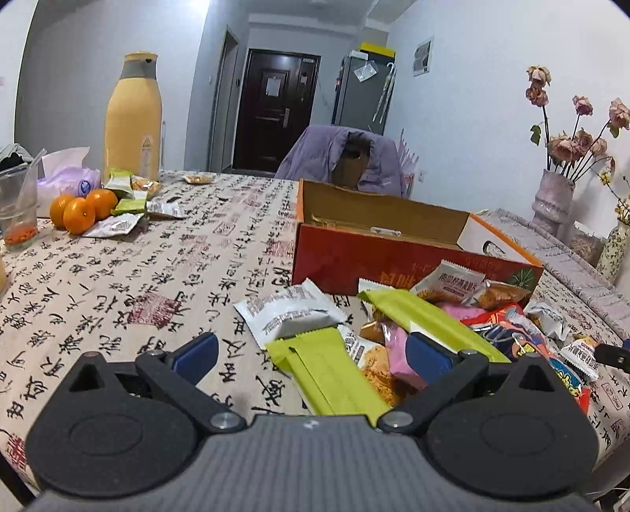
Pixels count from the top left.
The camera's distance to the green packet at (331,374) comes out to 17.1 cm.
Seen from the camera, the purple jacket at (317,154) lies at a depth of 127.5 cm.
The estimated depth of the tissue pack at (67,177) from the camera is 36.2 cm.
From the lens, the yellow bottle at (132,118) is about 47.6 cm away.
